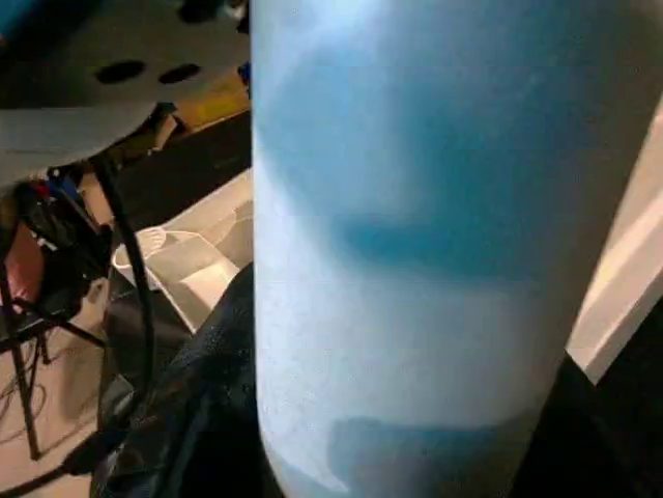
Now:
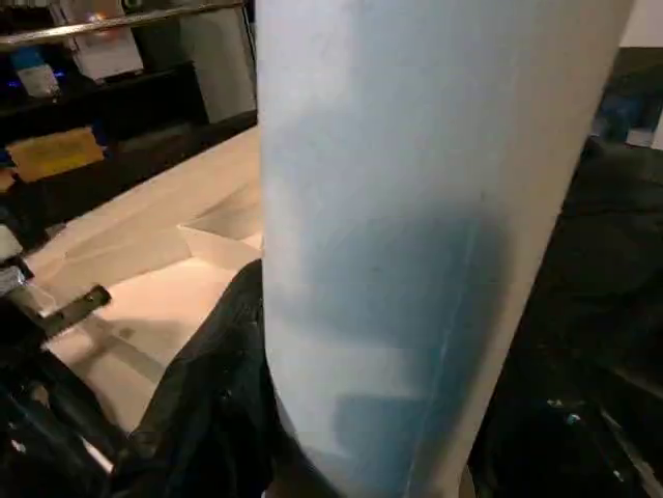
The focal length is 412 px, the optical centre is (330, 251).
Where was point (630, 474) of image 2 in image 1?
out of view
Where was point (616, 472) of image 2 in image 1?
out of view
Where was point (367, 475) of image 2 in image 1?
out of view
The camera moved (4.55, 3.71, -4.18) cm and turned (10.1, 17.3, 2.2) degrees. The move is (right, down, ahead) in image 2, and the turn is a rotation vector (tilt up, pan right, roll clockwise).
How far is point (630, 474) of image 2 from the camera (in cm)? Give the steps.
Match in image 1: out of view, so can't triangulate
Depth ≈ 5.4 cm
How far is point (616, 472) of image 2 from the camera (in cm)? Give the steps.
Match in image 1: out of view, so can't triangulate
Depth ≈ 5.4 cm
